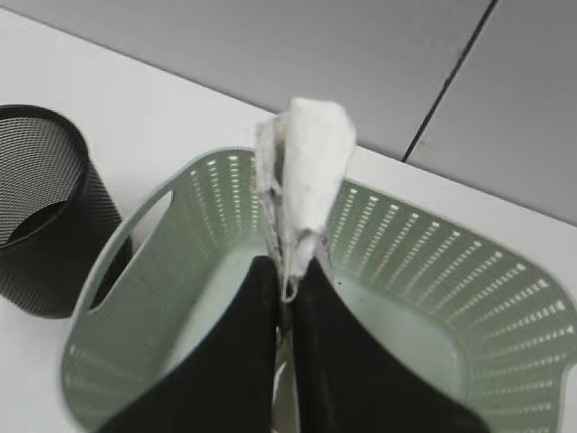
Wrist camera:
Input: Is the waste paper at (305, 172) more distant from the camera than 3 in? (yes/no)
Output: yes
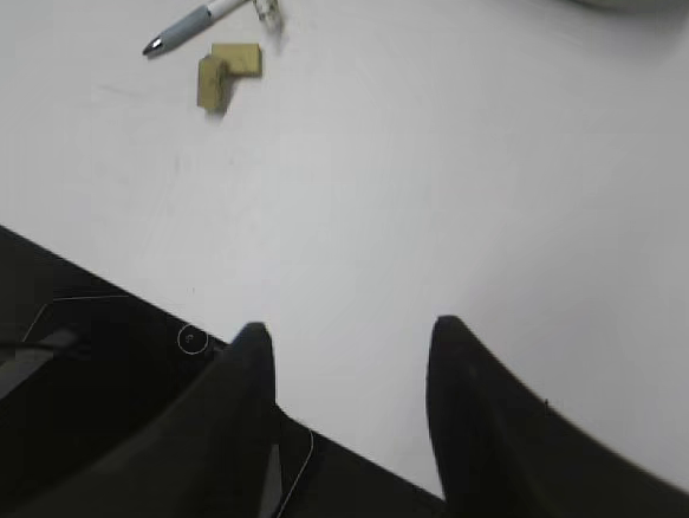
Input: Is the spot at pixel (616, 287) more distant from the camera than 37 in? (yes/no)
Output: no
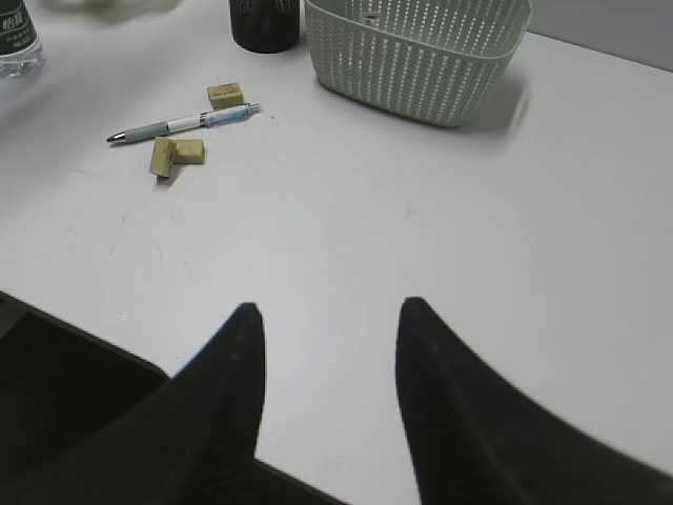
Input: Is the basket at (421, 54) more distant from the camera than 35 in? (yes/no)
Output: no
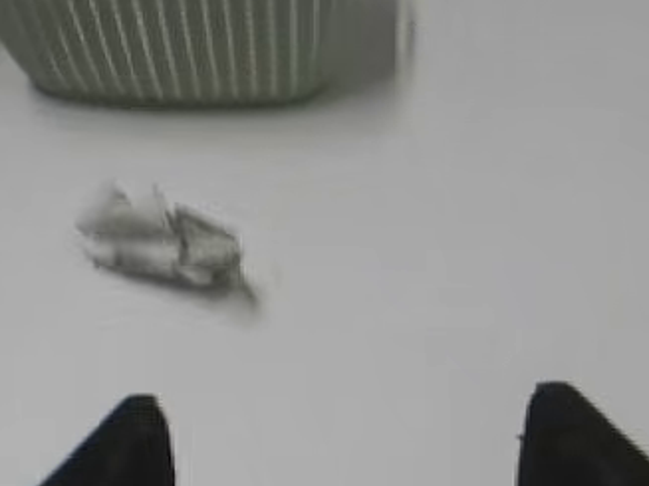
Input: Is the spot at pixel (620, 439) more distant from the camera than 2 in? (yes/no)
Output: yes
